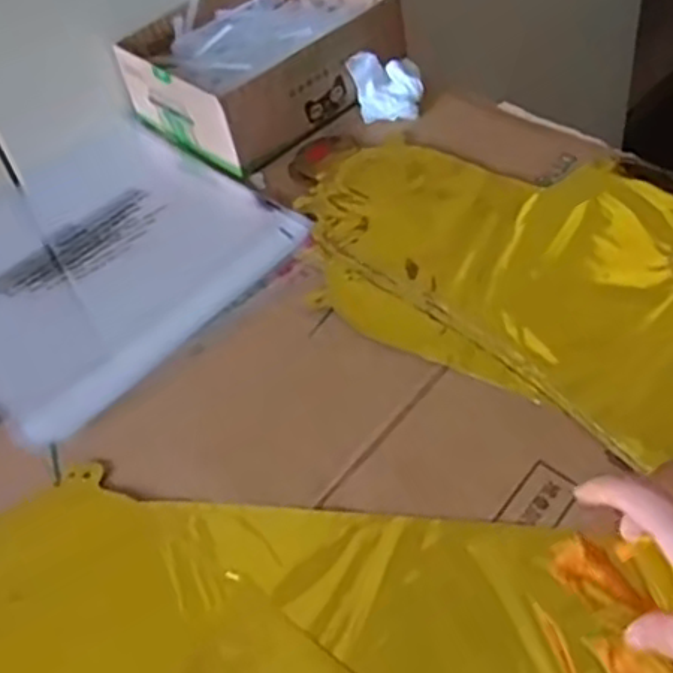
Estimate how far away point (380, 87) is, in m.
0.642
